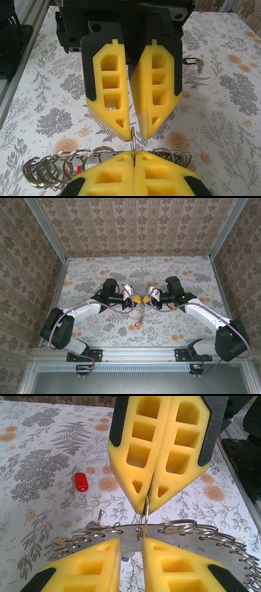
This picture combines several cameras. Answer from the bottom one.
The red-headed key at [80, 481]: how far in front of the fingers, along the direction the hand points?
24.0 centimeters.
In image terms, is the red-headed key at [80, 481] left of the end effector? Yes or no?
yes
